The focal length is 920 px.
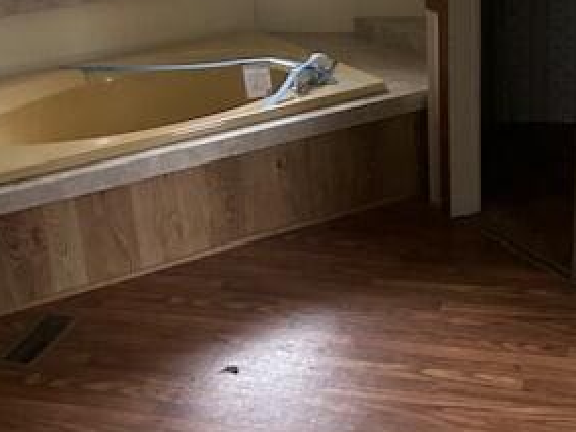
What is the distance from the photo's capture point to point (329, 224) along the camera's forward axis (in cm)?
297

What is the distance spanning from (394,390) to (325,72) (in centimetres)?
123

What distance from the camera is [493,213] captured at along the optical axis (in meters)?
2.93

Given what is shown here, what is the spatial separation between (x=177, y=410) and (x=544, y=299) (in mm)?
1014

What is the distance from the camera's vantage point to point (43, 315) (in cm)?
256

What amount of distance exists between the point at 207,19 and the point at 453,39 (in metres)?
1.29

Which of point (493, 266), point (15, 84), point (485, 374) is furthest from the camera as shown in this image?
point (15, 84)

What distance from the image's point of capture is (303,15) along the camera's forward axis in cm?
364

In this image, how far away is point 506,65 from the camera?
3.20 meters

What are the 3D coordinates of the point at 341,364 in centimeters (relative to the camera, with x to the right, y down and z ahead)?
(13, 36, 226)

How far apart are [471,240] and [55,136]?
58.1 inches

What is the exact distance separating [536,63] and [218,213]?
128 centimetres

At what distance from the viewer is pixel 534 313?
7.90 ft

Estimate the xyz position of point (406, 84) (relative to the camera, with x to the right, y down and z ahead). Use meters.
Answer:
(0.39, -0.44, 3.04)

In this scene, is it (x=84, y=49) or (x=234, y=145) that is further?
(x=84, y=49)

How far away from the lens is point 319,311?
8.18ft

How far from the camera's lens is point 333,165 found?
293 centimetres

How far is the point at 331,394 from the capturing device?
2147 millimetres

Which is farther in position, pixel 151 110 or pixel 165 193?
pixel 151 110

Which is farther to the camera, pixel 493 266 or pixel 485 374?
pixel 493 266

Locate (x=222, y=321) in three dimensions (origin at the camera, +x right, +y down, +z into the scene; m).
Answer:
(-0.18, 0.28, 2.48)

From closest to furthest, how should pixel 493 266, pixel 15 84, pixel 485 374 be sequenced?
pixel 485 374
pixel 493 266
pixel 15 84

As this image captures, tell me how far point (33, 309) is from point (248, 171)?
737mm
